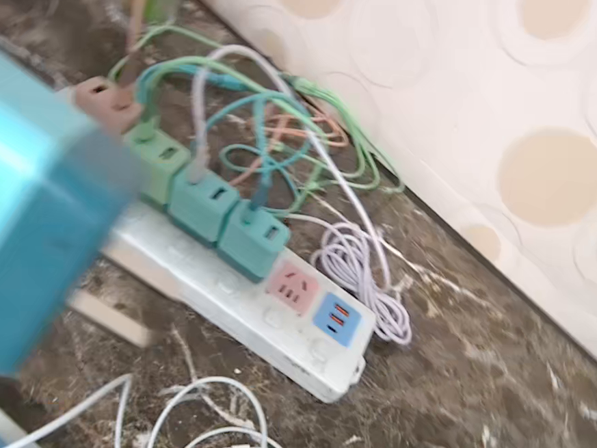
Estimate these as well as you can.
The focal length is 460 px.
Prompt: From where this photo was taken, how far away is the spot at pixel (293, 66) (centimetres)?
Response: 58.2 cm.

Prompt: Which lies at a shorter distance from the camera: the spot at pixel (198, 375) or the spot at pixel (319, 96)?
Response: The spot at pixel (198, 375) is nearer.

Prompt: How far does the spot at pixel (534, 307) lie from the point of view of this shot (centimetres)?
Response: It's 51.5 cm away.

Prompt: For this image, determine the depth of the spot at pixel (176, 407). In centimetres, please.
Response: Approximately 30.3 cm.

Prompt: Camera distance of the spot at pixel (325, 1) (centimetres)?
Response: It's 52.6 cm away.

Prompt: How far does the camera sit from the spot at pixel (441, 151) (centimetres)?
Response: Depth: 53.1 cm.

Prompt: How far would I have to move to get from the spot at pixel (534, 307) to the spot at pixel (441, 151) in a straight line (centimetres)?
Response: Around 20.1 cm.

